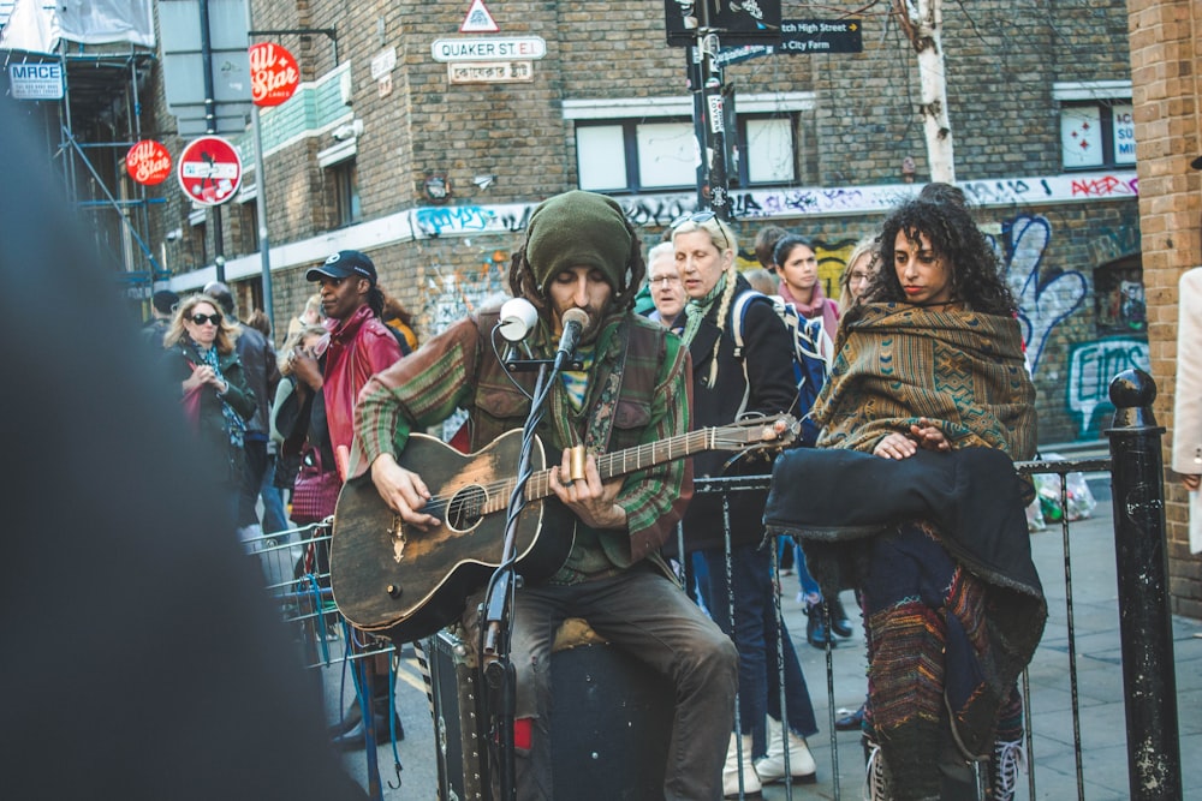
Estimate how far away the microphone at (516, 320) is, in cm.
327.5
